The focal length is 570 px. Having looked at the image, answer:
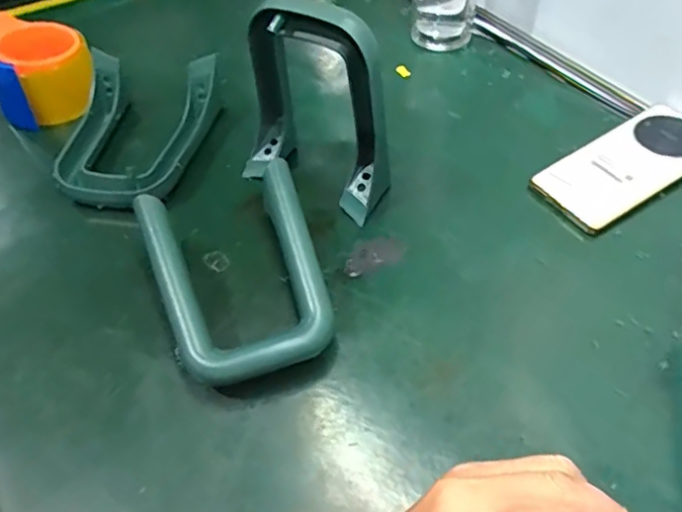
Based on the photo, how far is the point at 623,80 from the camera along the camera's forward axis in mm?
679

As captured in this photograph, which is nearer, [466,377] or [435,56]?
[466,377]

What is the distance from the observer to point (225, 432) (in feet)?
1.230

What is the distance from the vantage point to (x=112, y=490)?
348 mm

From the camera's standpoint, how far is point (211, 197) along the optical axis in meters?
0.523

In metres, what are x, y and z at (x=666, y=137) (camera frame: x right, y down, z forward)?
(0.288, -0.104, 0.508)

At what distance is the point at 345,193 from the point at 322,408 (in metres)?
0.191

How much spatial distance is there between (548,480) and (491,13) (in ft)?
1.908

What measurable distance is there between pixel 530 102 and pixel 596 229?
17.0cm

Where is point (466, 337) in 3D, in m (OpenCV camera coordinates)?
(0.090, 0.058, 0.411)

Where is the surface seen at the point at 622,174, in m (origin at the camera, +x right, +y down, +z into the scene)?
(0.239, -0.069, 0.488)

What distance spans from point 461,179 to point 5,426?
0.399 metres

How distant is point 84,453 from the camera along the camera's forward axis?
0.363m

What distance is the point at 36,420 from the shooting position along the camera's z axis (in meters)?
0.374

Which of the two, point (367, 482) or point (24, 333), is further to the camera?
point (24, 333)

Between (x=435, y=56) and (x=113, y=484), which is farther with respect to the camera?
(x=435, y=56)

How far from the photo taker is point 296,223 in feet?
1.391

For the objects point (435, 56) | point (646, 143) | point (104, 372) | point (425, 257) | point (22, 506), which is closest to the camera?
point (22, 506)

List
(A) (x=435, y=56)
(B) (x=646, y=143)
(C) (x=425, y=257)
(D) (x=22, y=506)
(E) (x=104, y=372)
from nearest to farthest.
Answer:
(D) (x=22, y=506) → (E) (x=104, y=372) → (C) (x=425, y=257) → (B) (x=646, y=143) → (A) (x=435, y=56)

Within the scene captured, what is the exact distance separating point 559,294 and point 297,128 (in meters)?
0.288

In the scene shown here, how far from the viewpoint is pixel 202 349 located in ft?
1.274

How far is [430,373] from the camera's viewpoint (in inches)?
15.67

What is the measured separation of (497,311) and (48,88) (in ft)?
1.608
